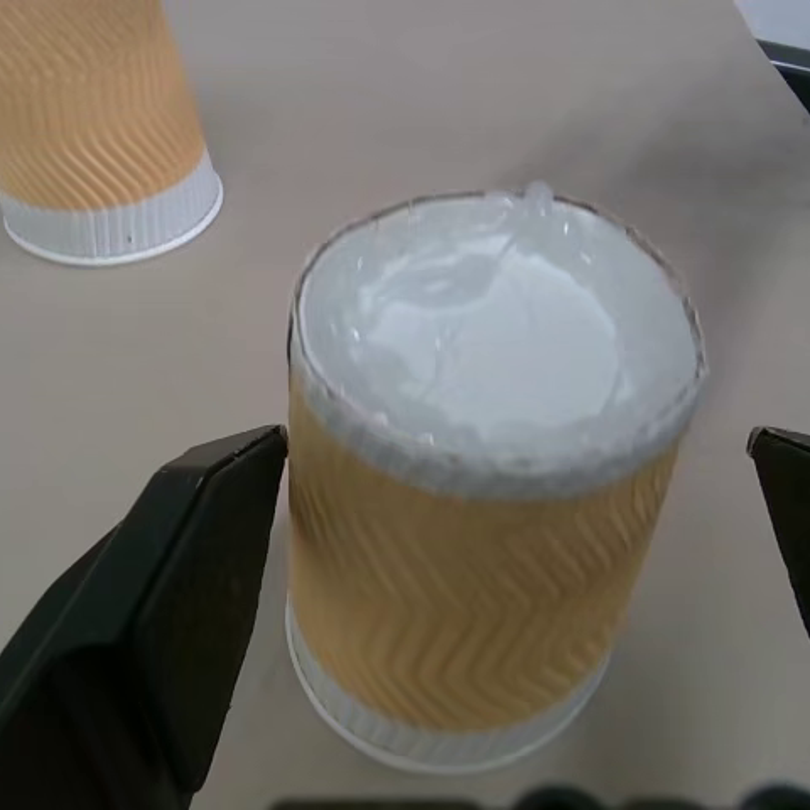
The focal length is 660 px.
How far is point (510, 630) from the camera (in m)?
0.092
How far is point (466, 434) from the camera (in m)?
0.075
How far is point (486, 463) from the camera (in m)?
0.073
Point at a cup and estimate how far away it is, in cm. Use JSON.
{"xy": [498, 363], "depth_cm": 8.4}
